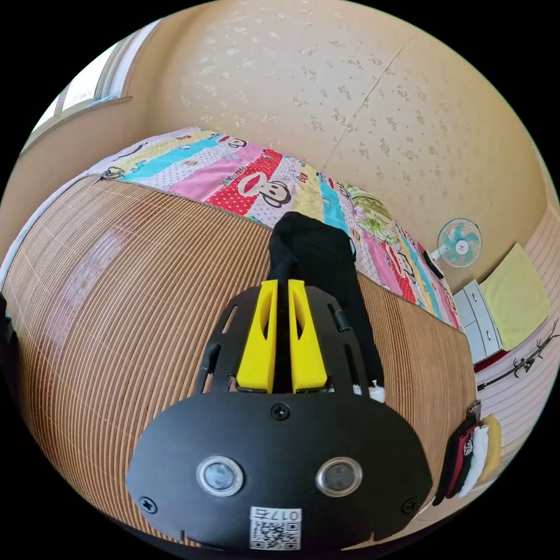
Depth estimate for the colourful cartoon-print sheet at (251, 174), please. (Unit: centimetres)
Its depth is about 58.9 cm.

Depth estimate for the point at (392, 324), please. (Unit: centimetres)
Its depth is about 41.9 cm.

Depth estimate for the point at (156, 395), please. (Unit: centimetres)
Its depth is about 15.6 cm.

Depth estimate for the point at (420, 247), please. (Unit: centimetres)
Its depth is about 105.2 cm.

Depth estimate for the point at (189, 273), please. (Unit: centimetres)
Its depth is about 27.5 cm.

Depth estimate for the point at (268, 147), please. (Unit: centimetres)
Its depth is about 88.3 cm.

